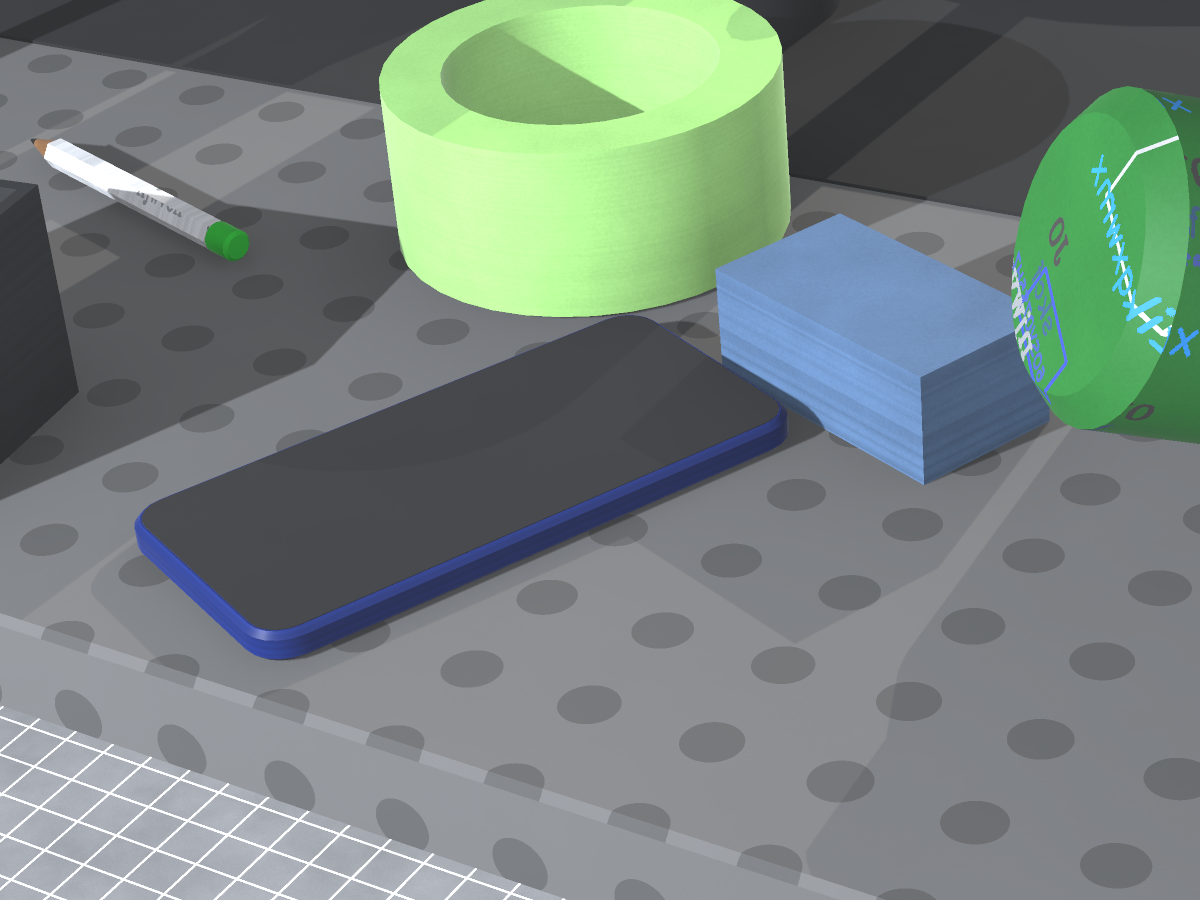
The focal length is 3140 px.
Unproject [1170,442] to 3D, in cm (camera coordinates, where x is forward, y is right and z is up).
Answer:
(75.3, 13.7, 0.2)

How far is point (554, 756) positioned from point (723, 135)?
0.700 ft

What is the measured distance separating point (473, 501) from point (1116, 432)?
17.8 cm

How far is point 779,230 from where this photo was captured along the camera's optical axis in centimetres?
85.3

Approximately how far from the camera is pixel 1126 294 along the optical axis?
23.66 inches

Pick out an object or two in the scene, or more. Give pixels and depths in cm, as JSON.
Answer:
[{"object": "pencil", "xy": [145, 198], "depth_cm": 89.5}, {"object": "block", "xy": [879, 346], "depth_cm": 74.4}]

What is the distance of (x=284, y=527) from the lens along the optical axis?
29.07 inches

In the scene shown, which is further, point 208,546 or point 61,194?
point 61,194

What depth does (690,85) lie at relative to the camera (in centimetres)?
87.9

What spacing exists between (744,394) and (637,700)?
4.59 inches

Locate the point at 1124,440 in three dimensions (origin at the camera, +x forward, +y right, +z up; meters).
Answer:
(0.755, 0.126, 0.002)

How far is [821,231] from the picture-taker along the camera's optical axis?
0.80 metres

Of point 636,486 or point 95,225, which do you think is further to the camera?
point 95,225

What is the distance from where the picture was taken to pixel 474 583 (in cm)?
72.6

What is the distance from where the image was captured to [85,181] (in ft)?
3.01

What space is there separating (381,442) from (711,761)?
148mm

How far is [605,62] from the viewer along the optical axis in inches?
35.03

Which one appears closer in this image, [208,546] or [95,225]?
[208,546]
